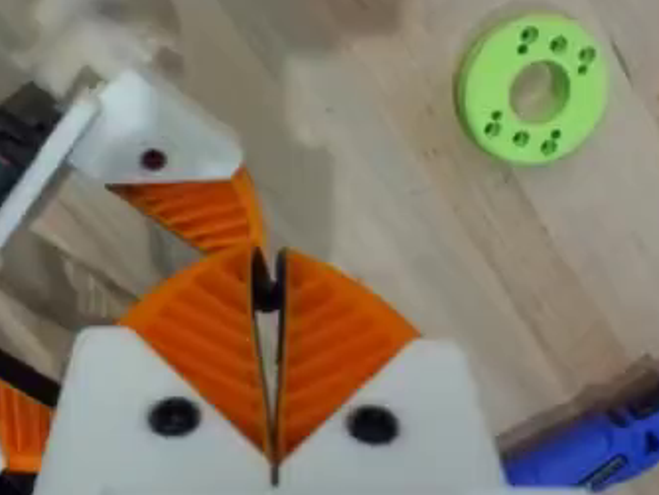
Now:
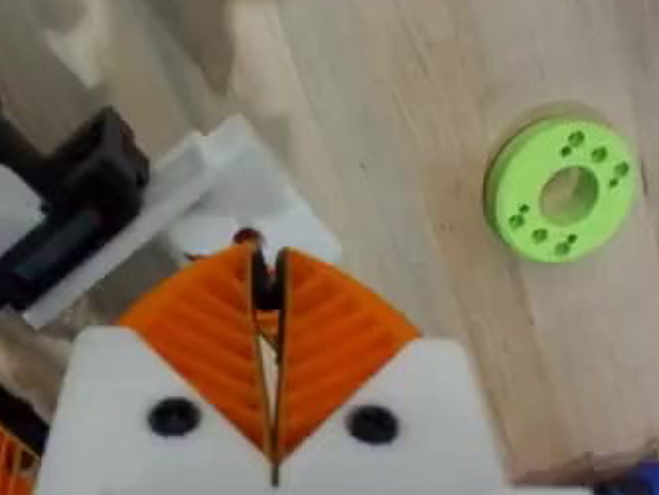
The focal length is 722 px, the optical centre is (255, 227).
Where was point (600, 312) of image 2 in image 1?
[615, 206]
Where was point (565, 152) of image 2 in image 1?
[522, 51]
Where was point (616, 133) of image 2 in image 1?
[574, 20]
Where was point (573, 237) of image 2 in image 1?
[556, 133]
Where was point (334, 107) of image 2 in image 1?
[286, 61]
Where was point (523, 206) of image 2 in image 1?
[495, 112]
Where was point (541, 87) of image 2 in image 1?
out of view
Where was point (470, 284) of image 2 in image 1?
[469, 205]
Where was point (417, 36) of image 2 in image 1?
out of view
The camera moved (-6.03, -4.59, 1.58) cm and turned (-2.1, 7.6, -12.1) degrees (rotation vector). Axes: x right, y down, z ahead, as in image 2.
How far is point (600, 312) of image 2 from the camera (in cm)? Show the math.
Match in image 1: (615, 206)
Lens distortion: small
Without the rotation = (615, 206) rotated by (2.1, -7.6, 12.1) degrees = (502, 244)
Shift in x = 502 - 600 = -98 px
Pixels from centre = 502 - 255 = 247 px
Depth = (focal length * move right - pixels from centre * move ahead) / shift = (722 * (-6.03) - 247 * 1.58) / (-98) = (-4353.66 - 390.26) / (-98) = -4743.92 / (-98) = 48.4 cm
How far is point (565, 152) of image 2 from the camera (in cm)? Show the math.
Match in image 1: (522, 51)
Lens distortion: small
Without the rotation = (522, 51) rotated by (2.1, -7.6, 12.1) degrees = (452, 79)
Shift in x = 452 - 565 = -113 px
Pixels from centre = 452 - 255 = 197 px
Depth = (focal length * move right - pixels from centre * move ahead) / shift = (722 * (-6.03) - 197 * 1.58) / (-113) = (-4353.66 - 311.26) / (-113) = -4664.92 / (-113) = 41.3 cm
